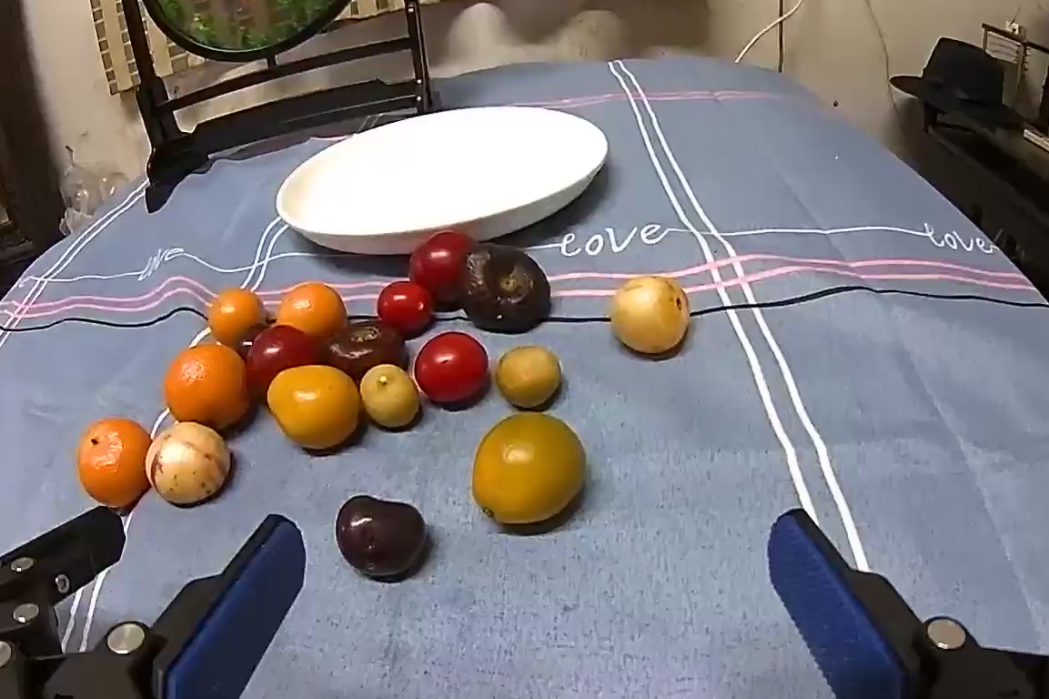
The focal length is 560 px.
- In the picture, would the pale yellow fruit at (x=189, y=460) be moved right or left to get to the small red tomato at (x=452, y=365)?
A: left B: right
- B
- Which way must the pale yellow fruit at (x=189, y=460) move to reach the white plate at (x=482, y=172), left or right?
A: left B: right
- B
- depth check: moving the small red tomato at (x=452, y=365) to the white plate at (x=482, y=172), does it go closer to the camera or farther from it?
A: farther B: closer
- A
- Is the width of the small red tomato at (x=452, y=365) greater than 0.7 inches?
A: No B: Yes
- B
